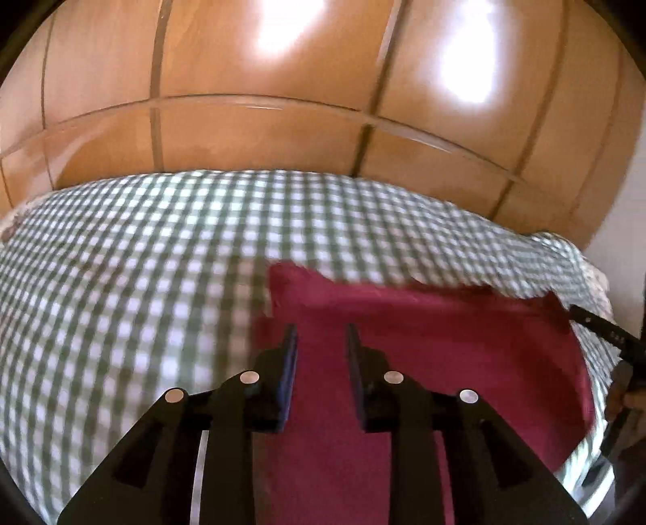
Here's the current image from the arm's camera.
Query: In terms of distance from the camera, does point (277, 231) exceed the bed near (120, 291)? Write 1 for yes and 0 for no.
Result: 1
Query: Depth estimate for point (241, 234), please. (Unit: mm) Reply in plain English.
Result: From where the picture was taken, point (241, 234) is about 276 mm away.
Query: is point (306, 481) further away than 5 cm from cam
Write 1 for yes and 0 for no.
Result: 1
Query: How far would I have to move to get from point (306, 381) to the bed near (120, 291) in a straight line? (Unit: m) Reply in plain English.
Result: Point (306, 381) and the bed near (120, 291) are 0.197 m apart.
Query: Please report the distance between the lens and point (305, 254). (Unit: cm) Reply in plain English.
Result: Point (305, 254) has a depth from the camera of 27.5 cm.
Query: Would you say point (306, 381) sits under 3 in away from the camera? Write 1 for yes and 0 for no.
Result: 0
